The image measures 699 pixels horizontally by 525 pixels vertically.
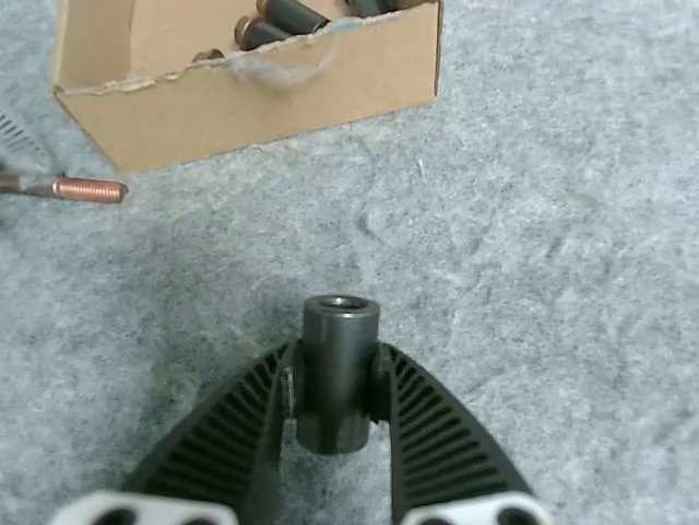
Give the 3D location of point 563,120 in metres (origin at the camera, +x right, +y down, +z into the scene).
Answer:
(0.087, -0.062, 0.214)

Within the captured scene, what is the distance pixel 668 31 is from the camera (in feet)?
0.772

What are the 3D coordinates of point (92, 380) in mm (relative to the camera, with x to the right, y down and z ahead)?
(-97, 42, 178)

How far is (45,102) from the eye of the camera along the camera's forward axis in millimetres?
257

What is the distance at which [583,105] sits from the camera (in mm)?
217

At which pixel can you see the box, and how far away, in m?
[251,93], 0.199 m

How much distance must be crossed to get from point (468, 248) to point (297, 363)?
0.310 feet

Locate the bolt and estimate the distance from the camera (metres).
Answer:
(85, 189), 0.212 metres

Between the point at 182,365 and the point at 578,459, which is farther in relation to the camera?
the point at 182,365

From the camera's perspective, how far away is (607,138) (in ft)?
0.680

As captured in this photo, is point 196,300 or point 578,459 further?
point 196,300

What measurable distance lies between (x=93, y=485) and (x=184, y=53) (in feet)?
0.687

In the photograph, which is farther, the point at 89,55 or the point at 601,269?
the point at 89,55

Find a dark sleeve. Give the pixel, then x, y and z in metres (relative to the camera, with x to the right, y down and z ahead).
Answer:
(339, 350), at (-0.006, 0.021, 0.117)

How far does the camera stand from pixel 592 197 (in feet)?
0.636

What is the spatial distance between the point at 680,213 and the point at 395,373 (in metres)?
0.140

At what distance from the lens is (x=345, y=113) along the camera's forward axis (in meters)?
0.221

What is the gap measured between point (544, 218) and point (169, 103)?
153mm

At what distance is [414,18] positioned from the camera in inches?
7.43

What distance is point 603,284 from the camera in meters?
0.176
